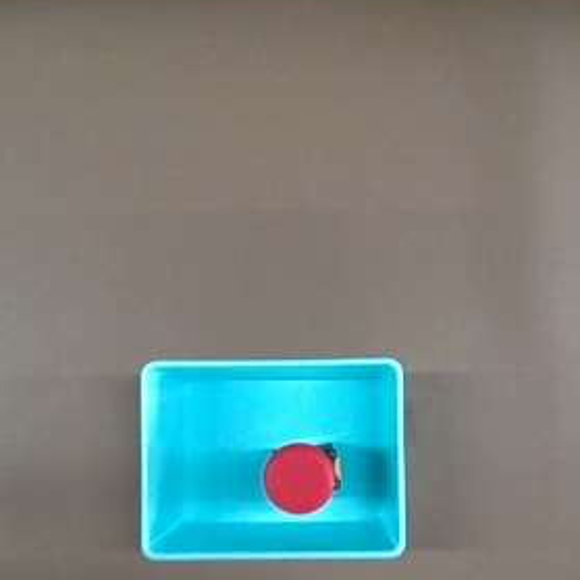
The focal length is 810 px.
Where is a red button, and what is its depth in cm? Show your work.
Pixel: (302, 470)
Endpoints: (265, 479), (337, 479)
Size in the image = 337 - 265 = 72 px
True size ≈ 3.9 cm
Distance = focal length · true size / size in the image = 810 · 3.9 / 72 = 43.9 cm
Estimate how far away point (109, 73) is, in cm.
52.4
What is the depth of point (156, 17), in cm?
52.6
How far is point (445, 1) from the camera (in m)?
0.52
